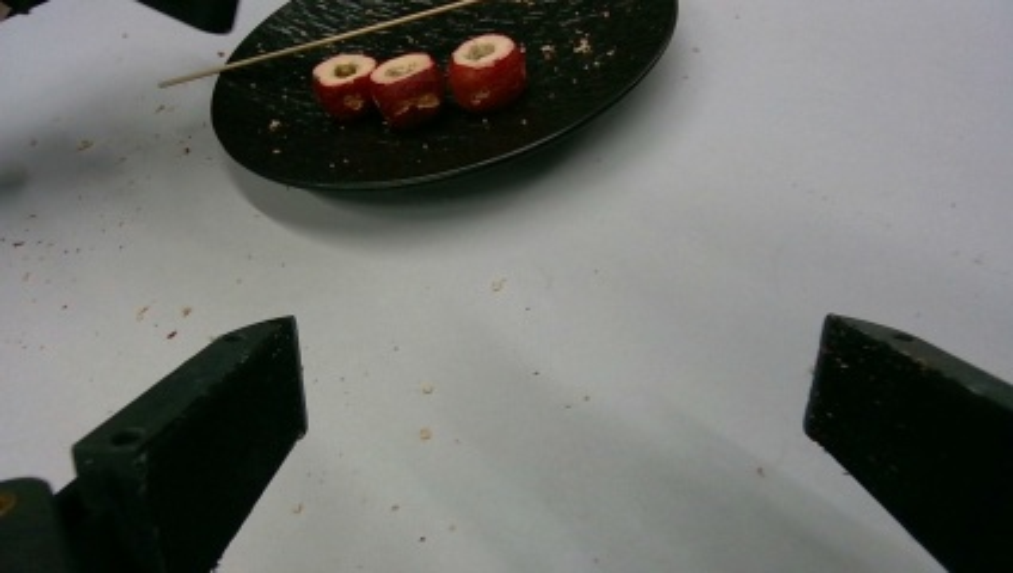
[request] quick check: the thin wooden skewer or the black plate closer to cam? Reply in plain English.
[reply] Looks like the black plate.
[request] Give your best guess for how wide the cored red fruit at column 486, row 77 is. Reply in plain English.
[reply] About 0.028 m, judging by the image.
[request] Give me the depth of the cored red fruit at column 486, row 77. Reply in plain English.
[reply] 0.194 m or so.
